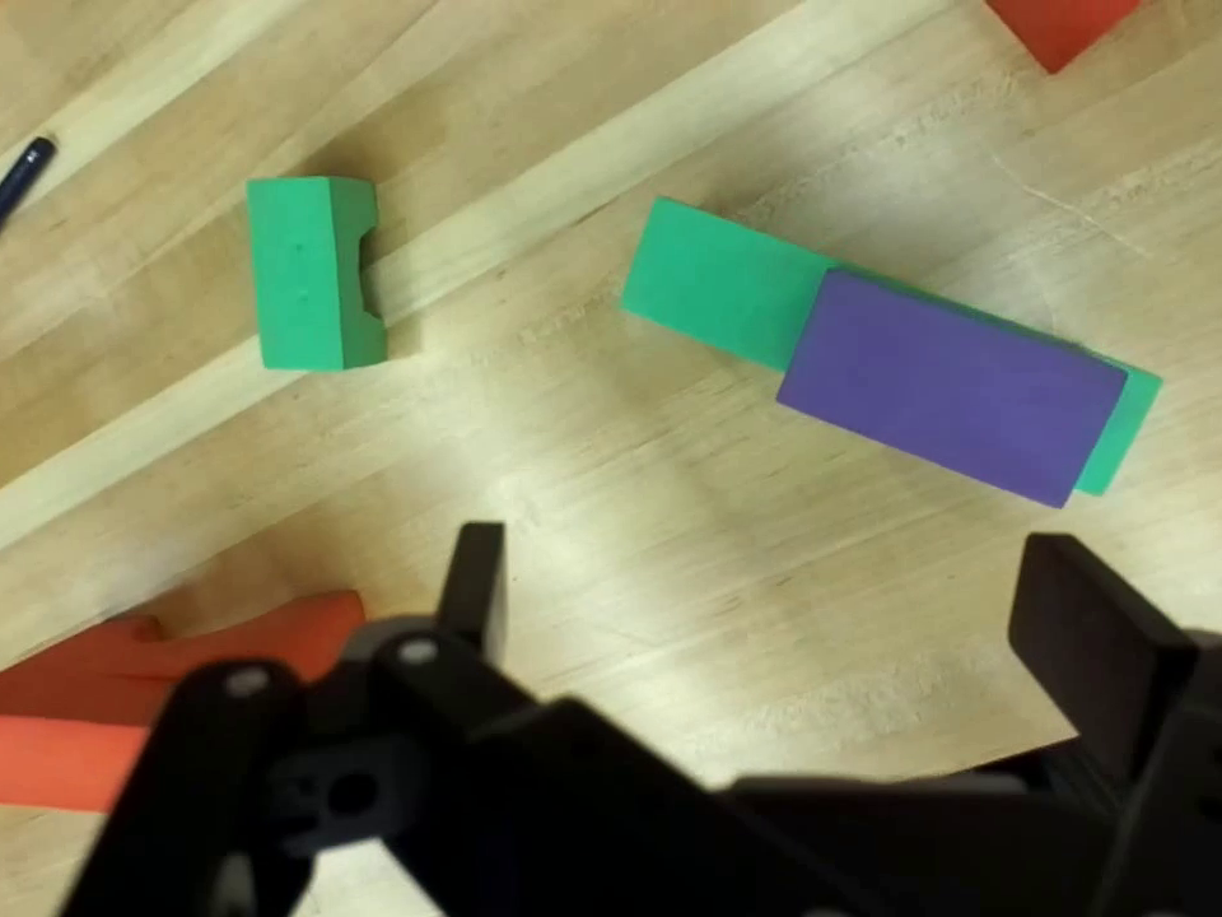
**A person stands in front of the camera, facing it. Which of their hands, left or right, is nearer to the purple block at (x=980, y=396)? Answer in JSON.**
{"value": "left"}

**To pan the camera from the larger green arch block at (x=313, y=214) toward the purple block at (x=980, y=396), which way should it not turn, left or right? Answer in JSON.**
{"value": "left"}

